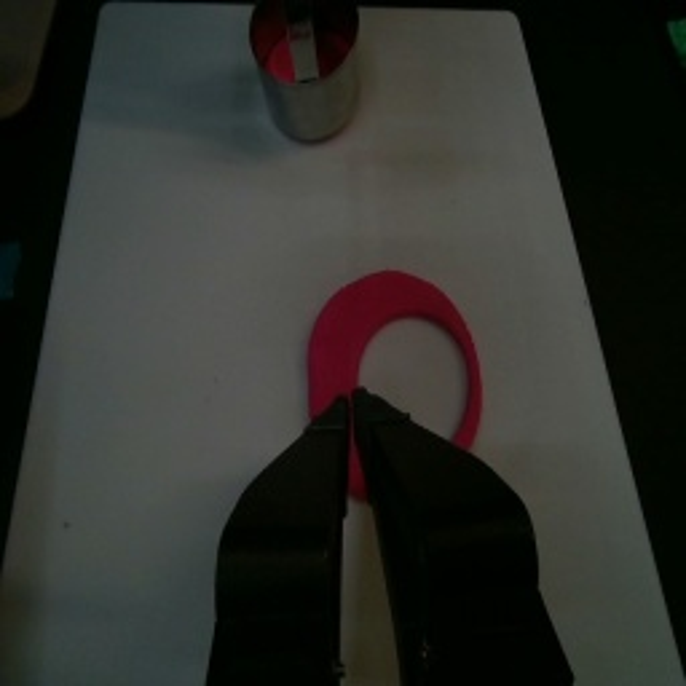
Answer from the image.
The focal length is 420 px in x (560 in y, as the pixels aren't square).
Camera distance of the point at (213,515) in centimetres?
18.0
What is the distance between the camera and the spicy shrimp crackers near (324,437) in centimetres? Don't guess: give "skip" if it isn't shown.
skip
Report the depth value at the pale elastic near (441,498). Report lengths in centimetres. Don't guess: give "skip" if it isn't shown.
skip
